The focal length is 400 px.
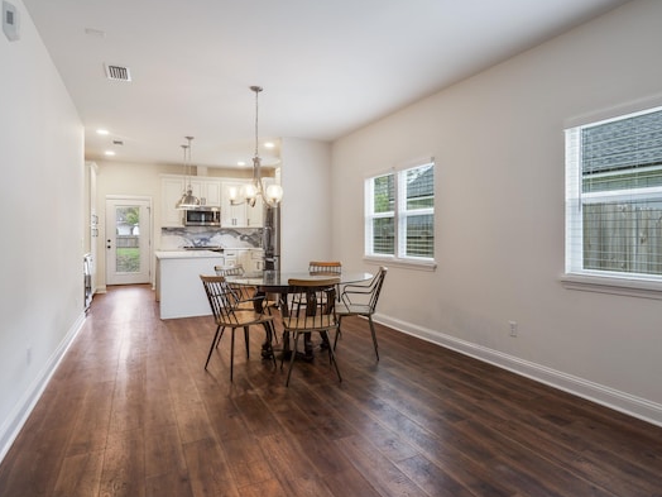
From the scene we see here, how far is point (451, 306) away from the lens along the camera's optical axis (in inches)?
164

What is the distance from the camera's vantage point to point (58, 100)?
4.01 meters

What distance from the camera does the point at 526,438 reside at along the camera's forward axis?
91.4 inches

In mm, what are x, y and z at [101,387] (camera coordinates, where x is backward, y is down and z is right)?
(-3274, 1098, -1806)

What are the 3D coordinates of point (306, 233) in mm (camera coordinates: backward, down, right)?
(-6530, -246, -390)

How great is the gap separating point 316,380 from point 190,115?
3831mm

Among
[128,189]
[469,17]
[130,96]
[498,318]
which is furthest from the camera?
[128,189]

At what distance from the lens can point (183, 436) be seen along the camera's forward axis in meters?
2.45

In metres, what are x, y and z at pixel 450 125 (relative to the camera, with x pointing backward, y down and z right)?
(-4.17, -1.29, 1.26)

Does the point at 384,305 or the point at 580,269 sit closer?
the point at 580,269

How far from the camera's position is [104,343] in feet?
15.0

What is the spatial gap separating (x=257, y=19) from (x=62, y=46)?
69.4 inches

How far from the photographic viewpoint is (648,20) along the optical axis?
8.17ft

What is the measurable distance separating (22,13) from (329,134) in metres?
3.97

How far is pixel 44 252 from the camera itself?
3.45 metres

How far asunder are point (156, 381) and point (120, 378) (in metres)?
0.33

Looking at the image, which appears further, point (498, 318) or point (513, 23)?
point (498, 318)

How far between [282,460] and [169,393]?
1350mm

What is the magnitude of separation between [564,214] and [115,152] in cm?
774

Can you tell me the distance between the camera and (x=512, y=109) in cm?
345

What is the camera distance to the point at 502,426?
2469 mm

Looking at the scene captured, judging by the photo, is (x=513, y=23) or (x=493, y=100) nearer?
(x=513, y=23)

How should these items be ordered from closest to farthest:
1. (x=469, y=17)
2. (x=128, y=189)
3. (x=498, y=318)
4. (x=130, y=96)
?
(x=469, y=17)
(x=498, y=318)
(x=130, y=96)
(x=128, y=189)
